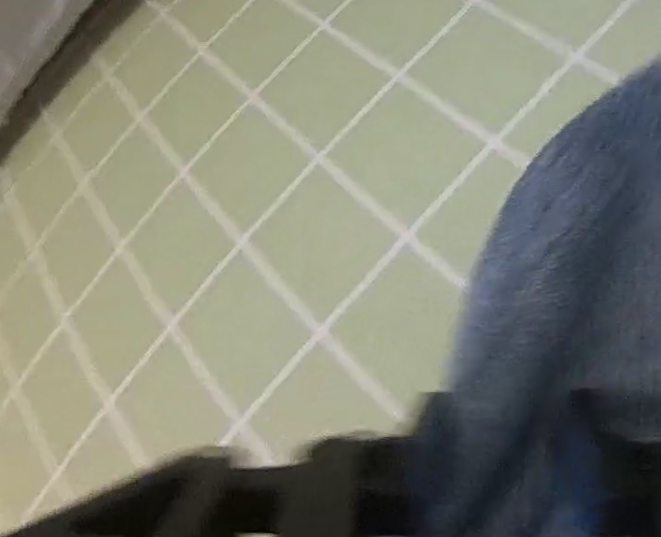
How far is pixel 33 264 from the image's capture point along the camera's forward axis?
274 mm

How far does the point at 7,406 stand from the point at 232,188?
0.428 ft

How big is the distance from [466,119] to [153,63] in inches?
5.87

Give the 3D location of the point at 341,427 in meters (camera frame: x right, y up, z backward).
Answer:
(0.002, -0.042, -0.182)

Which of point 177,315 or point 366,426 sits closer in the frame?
point 366,426

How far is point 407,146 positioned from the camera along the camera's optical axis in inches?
7.97

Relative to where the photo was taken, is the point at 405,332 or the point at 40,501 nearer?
the point at 405,332

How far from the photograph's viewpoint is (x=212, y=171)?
23.8 cm

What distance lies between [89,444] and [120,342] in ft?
0.12

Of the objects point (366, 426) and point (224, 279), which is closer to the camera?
point (366, 426)

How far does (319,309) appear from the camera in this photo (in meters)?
0.20

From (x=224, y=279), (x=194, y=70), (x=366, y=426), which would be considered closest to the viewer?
(x=366, y=426)

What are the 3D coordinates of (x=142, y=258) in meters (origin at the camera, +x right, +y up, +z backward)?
(-0.068, 0.003, -0.241)

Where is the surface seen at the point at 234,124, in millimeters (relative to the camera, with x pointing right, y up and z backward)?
(-35, 50, -241)

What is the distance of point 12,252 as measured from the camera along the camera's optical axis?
11.19 inches

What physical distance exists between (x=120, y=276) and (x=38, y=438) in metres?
0.07

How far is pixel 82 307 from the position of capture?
0.817 ft

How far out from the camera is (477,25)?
20.7cm

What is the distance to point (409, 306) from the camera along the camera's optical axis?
0.18 m

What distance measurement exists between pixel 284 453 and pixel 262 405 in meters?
0.02

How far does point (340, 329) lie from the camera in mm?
192

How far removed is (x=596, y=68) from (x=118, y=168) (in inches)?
7.17

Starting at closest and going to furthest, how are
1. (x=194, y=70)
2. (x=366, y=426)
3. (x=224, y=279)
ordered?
1. (x=366, y=426)
2. (x=224, y=279)
3. (x=194, y=70)
